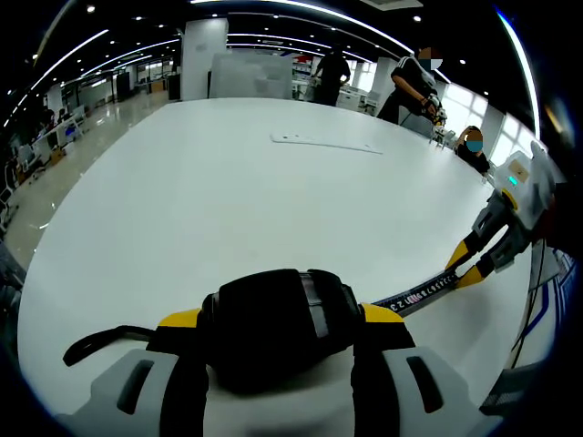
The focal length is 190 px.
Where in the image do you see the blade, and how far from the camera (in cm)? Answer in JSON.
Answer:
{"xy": [424, 293], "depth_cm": 15.8}

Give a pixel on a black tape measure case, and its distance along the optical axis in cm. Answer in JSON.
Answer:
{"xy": [278, 322], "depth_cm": 6.4}

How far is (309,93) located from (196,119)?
282.8 cm

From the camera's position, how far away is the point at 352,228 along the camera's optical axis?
231 millimetres

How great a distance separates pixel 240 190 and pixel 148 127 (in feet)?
1.550

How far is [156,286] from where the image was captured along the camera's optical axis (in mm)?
139

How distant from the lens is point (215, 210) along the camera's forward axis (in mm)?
219

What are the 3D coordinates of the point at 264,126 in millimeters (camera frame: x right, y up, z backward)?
(-60, 254, -463)

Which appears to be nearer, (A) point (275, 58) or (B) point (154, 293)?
(B) point (154, 293)

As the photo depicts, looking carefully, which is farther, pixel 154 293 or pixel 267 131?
pixel 267 131

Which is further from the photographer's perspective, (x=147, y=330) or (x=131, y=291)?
(x=131, y=291)

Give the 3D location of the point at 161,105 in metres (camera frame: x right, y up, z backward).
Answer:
(-3.089, 2.877, -3.337)

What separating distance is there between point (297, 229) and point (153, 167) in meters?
0.272

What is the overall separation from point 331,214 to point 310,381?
0.194 metres

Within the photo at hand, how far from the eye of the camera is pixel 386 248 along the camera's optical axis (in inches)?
8.52

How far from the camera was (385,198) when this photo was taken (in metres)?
0.298

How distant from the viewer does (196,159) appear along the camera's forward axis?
0.979 ft

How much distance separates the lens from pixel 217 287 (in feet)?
0.503

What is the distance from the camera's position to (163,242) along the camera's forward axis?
0.570 ft
